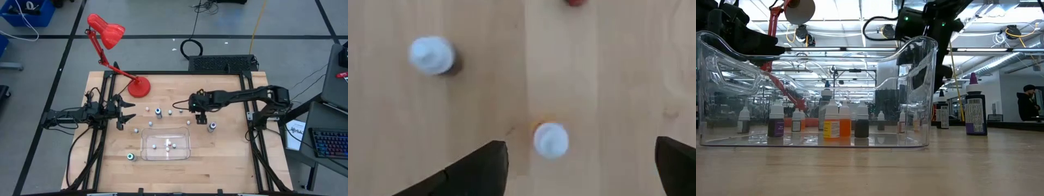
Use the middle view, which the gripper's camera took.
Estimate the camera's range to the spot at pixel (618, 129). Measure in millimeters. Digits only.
176
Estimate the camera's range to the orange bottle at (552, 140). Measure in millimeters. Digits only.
128
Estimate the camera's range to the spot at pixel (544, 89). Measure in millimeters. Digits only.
173
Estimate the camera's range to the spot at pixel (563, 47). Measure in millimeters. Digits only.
173
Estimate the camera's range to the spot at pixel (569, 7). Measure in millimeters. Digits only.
172
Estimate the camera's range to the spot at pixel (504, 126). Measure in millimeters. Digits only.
171
